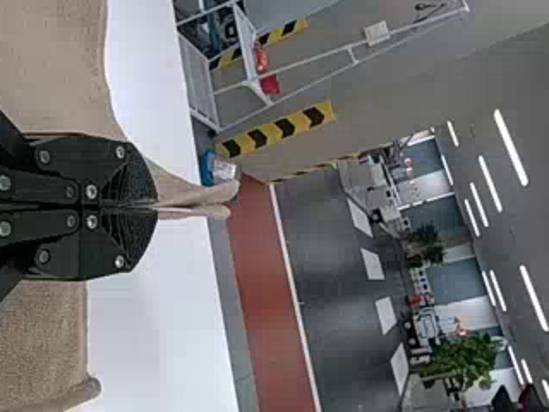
depth to point x=182, y=249 (cm) ... 46
further back: point x=368, y=38 or point x=295, y=138 ... point x=295, y=138
point x=223, y=48 observed depth (cm) ... 262
distance between point x=220, y=42 and point x=368, y=38 (cm) ... 111
depth to point x=220, y=42 (cm) ... 261
point x=529, y=134 depth (cm) ... 483
